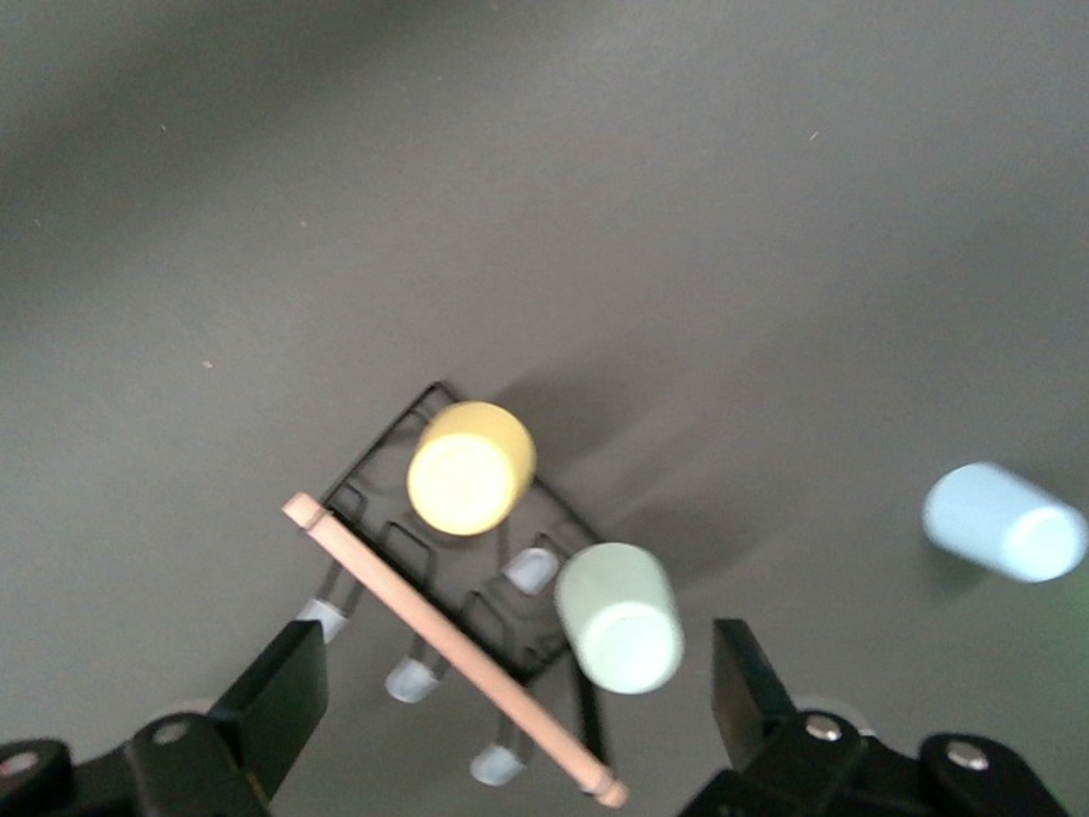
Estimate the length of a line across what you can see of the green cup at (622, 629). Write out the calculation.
True size ~ 10.1 cm
Edge pixels: (598, 545), (642, 694)
Size in the image = sqrt((642 - 598)**2 + (694 - 545)**2) = 155 px
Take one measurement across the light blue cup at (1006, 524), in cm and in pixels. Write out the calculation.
True size ~ 7.4 cm
Edge pixels: (988, 569), (1025, 480)
Size in the image = sqrt((1025 - 988)**2 + (569 - 480)**2) = 96 px
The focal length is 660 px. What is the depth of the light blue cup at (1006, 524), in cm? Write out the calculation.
Depth = focal length * true size / size in the image = 660 * 7.4 / 96 = 50.9 cm
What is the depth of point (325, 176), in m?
0.467
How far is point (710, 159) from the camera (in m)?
0.481
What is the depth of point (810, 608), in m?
0.553
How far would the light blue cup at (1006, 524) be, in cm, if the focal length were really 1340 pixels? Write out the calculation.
Depth = focal length * true size / size in the image = 1340 * 7.4 / 96 = 103.3 cm
